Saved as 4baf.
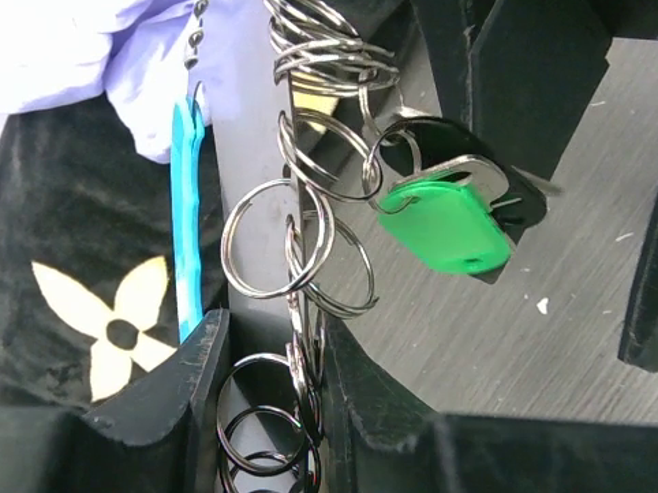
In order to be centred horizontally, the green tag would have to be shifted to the left.
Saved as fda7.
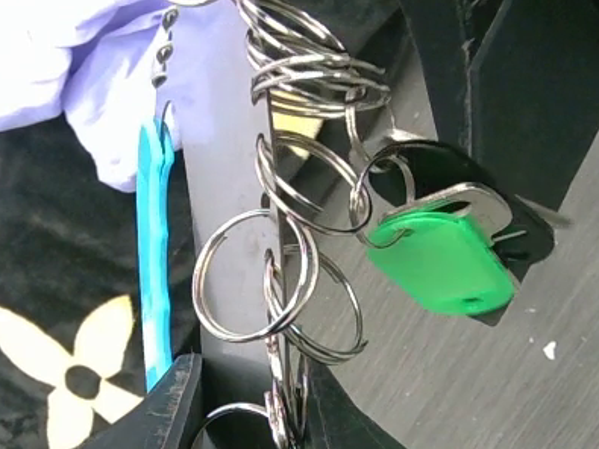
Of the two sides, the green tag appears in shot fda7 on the right.
